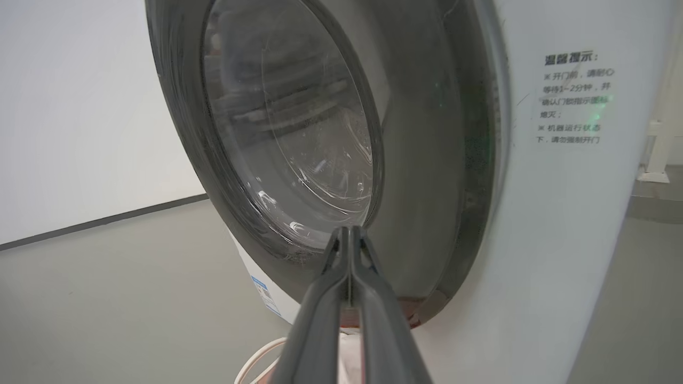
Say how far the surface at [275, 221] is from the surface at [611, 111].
40.0 centimeters

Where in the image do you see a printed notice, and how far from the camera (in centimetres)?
[573, 98], 13.2 centimeters

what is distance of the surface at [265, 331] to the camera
66.1 centimeters

